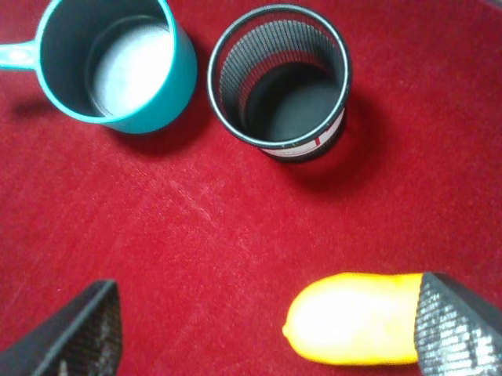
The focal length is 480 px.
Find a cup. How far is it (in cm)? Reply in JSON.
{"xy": [280, 81], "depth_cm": 37.6}
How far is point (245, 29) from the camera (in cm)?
30.2
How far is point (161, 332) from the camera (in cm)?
38.8
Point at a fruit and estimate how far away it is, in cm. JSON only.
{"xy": [353, 317], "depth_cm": 30.9}
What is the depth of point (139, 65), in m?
0.40
